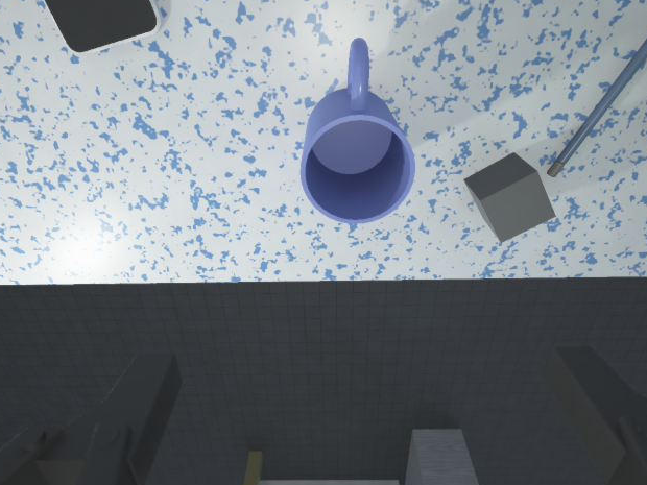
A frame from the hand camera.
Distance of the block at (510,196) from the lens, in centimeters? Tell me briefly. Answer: Its depth is about 30.4 cm.
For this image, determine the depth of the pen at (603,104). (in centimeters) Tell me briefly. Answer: Approximately 30.6 cm.
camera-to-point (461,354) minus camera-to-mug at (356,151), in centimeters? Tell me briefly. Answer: By about 130.2 cm.
